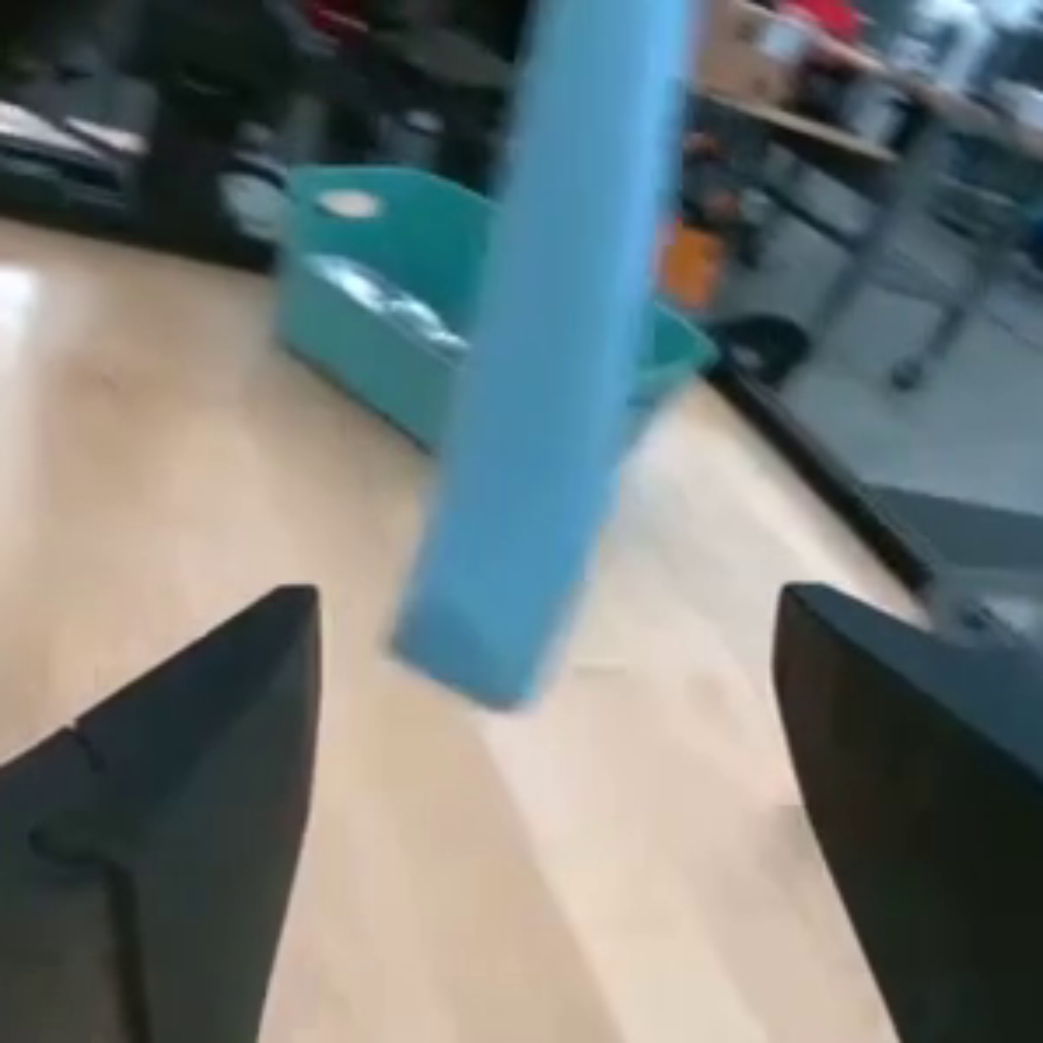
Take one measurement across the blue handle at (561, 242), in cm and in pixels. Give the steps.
True size ≈ 1.4 cm
Opposite edges: (490, 226), (651, 262)
Size in the image = sqrt((651 - 490)^2 + (262 - 226)^2) = 165 px
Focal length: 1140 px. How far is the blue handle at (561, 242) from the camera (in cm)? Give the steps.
Depth = focal length * true size / size in the image = 1140 * 1.4 / 165 = 9.7 cm
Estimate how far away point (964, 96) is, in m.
3.510
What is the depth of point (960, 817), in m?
0.076
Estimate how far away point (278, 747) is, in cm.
8.8
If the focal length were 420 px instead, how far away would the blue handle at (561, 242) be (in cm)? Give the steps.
Depth = focal length * true size / size in the image = 420 * 1.4 / 165 = 3.6 cm
